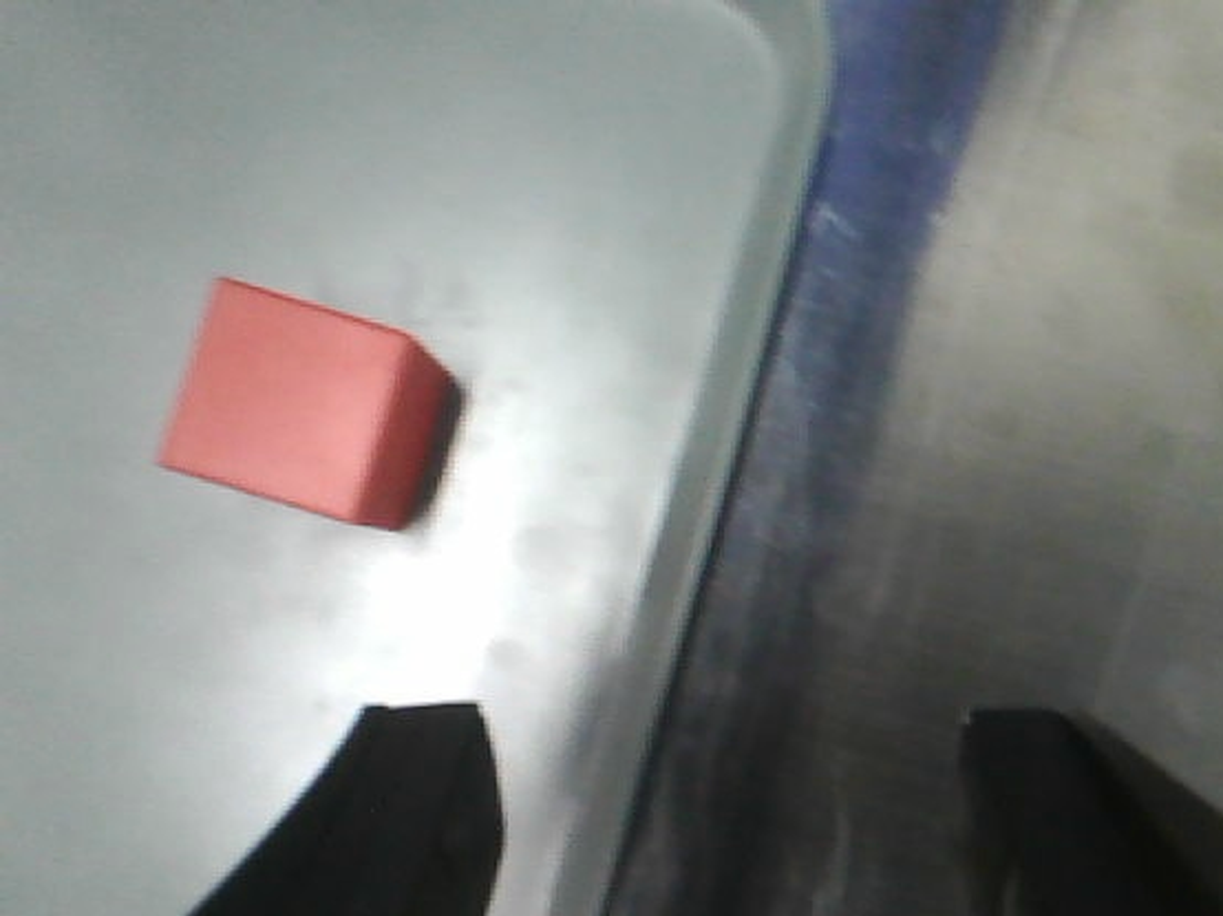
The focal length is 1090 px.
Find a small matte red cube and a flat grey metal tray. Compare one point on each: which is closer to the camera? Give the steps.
Small matte red cube: pixel (296, 405), depth ≈ 19.4 cm
Flat grey metal tray: pixel (552, 268), depth ≈ 24.1 cm
Depths: 19.4 < 24.1
Answer: small matte red cube
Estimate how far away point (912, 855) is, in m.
0.231
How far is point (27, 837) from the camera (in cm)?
22.2
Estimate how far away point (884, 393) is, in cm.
24.6
